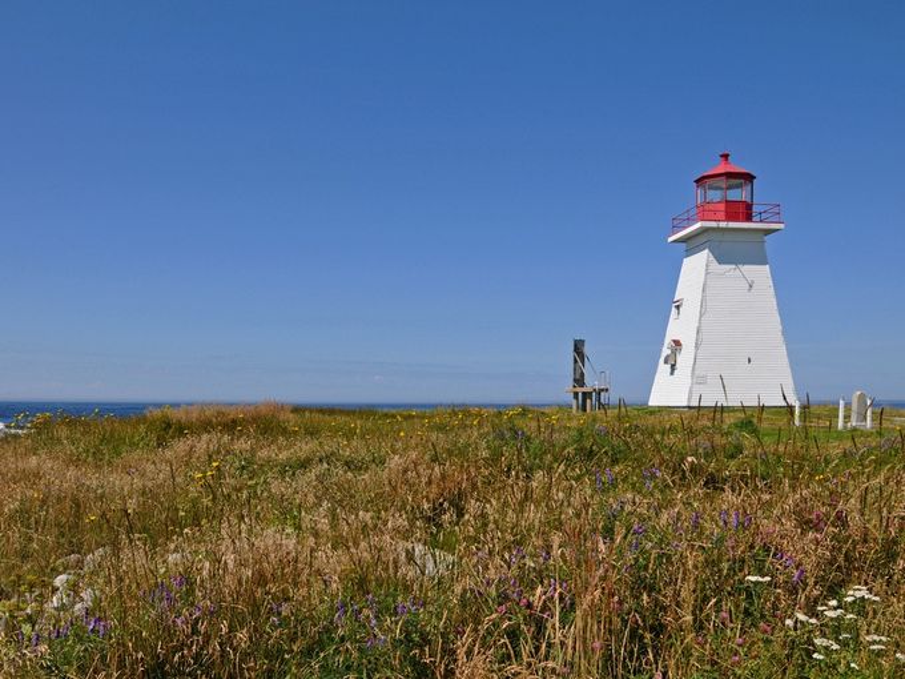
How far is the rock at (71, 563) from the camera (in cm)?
516.8
